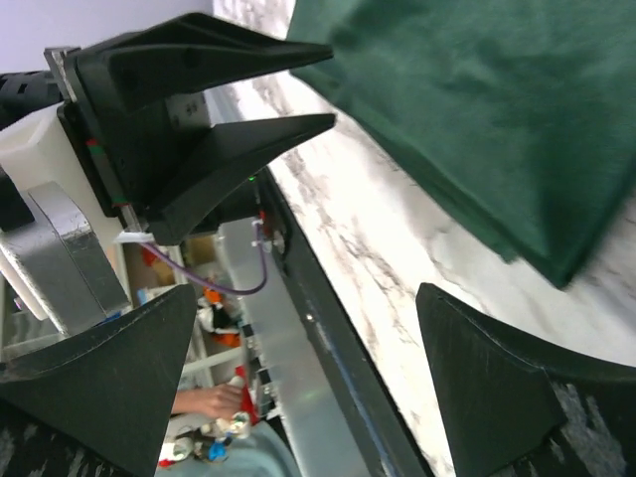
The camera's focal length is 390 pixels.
Question: is the cloth at pixel (x=500, y=101) on the right of the claw? True or false?
Answer: True.

Question: If the robot picked up the cloth at pixel (x=500, y=101) and set it down at the marble at pixel (x=381, y=238), would the object move farther from the camera or closer to the camera?
Answer: farther

Question: On screen, must the marble at pixel (x=381, y=238) move down or up to reach the cloth at pixel (x=500, y=101)?
Answer: up

Question: hey, is the gripper to the right of the marble at pixel (x=381, y=238) right now? True or false?
Answer: False.

